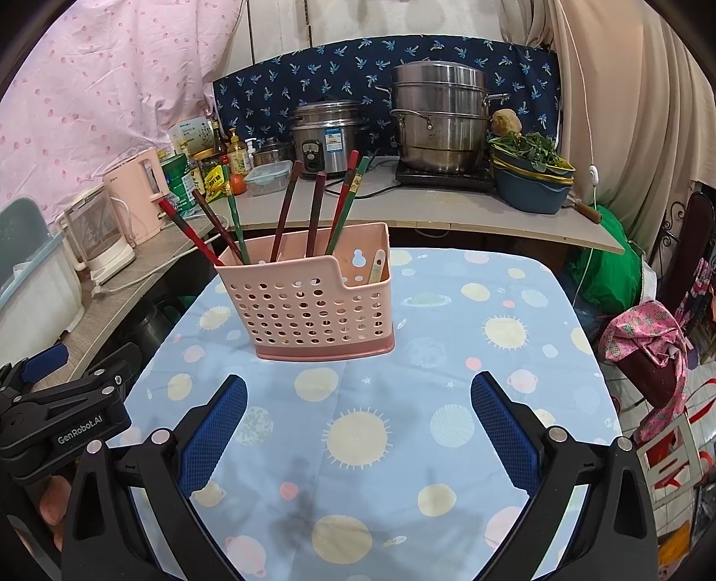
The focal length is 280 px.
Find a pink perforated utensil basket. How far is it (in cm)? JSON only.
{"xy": [302, 309], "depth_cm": 29.2}
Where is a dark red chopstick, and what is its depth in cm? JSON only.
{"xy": [162, 202], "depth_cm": 19.3}
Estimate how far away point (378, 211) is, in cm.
60.8
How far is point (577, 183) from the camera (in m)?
0.73
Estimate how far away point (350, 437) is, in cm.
26.1
